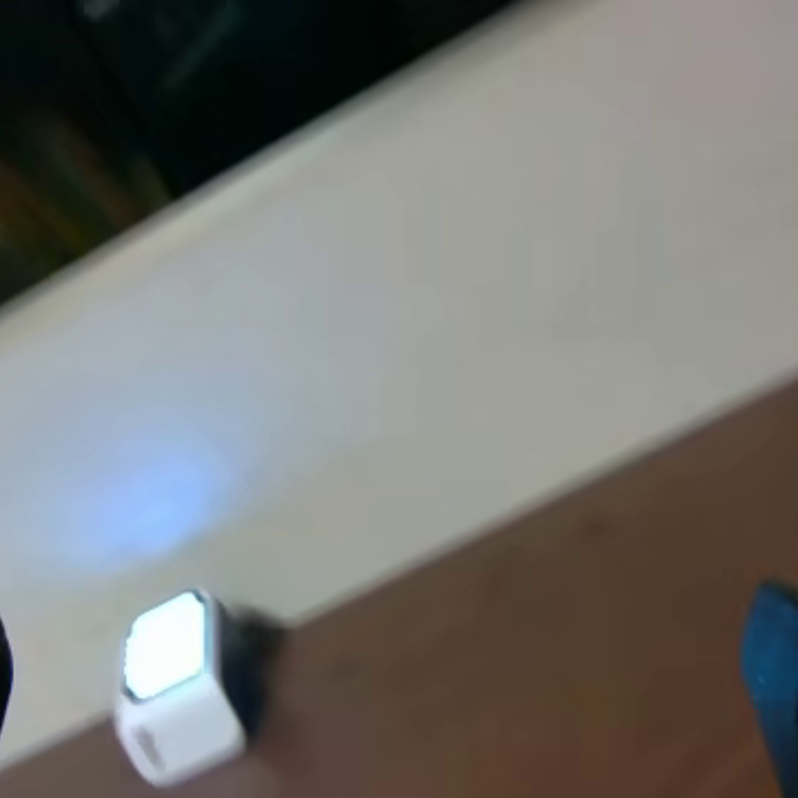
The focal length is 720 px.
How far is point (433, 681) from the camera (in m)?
0.493
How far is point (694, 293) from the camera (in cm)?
61.1
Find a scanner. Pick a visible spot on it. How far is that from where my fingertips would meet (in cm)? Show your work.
Where the fingertips would meet: pixel (360, 660), depth ≈ 9.5 cm
Scanner: pixel (180, 688), depth ≈ 52.1 cm
Forward = object depth − fingertip depth = 52.1 − 9.5 = 42.6 cm
Right of the fingertips ≈ -13.1 cm
Down from the fingertips ≈ 17.8 cm
Total distance = √(forward² + right² + down²) = √(42.6² + (-13.1)² + 17.8²) = 48.0 cm
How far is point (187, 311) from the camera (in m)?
0.608
